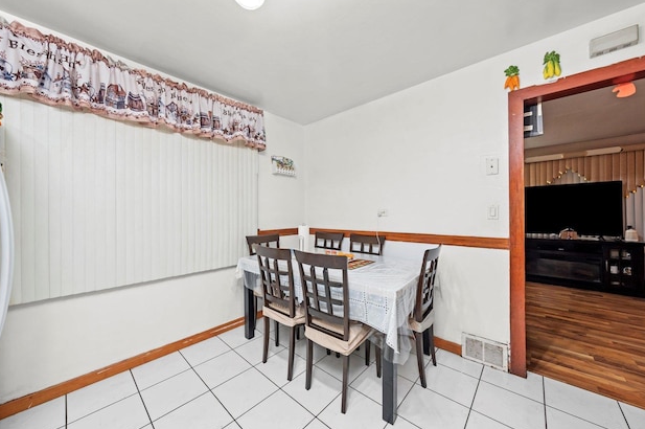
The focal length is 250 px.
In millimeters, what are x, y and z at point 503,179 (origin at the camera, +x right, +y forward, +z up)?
(1457, 2046, 283)

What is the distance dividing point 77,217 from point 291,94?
2170 millimetres

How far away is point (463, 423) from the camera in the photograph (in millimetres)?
1520

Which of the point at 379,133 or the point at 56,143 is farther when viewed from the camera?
the point at 379,133

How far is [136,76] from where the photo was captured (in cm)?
203

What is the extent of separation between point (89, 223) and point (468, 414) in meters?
2.90

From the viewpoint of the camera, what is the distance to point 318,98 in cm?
284

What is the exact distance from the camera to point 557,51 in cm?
184

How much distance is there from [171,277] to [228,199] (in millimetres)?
921

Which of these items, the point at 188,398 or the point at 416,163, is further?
the point at 416,163

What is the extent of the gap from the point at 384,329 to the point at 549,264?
15.2 feet

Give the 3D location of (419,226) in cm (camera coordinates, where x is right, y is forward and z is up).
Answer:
(97, 253, -12)

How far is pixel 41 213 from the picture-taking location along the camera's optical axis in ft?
5.45

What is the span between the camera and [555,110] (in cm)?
301

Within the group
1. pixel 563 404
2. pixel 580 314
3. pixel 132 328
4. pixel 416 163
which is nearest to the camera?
pixel 563 404

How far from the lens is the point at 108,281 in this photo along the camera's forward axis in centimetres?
193

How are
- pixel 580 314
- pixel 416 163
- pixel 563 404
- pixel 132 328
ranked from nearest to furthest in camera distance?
pixel 563 404 < pixel 132 328 < pixel 416 163 < pixel 580 314

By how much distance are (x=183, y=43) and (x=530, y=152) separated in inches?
225

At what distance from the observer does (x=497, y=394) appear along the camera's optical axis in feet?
5.77

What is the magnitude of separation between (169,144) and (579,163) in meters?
6.35

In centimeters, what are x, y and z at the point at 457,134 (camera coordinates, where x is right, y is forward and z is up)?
(122, 229, 73)

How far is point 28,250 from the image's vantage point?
1.62m

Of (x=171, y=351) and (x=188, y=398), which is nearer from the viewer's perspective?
(x=188, y=398)
